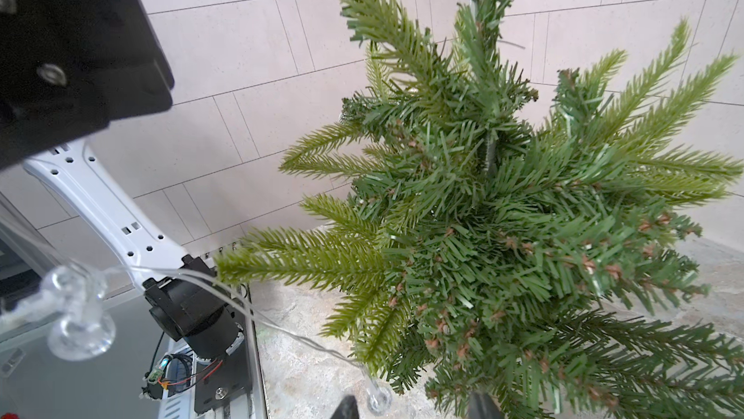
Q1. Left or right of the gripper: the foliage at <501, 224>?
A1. Right

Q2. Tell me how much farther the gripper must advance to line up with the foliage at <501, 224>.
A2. 0.087 m

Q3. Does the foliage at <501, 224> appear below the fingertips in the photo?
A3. No

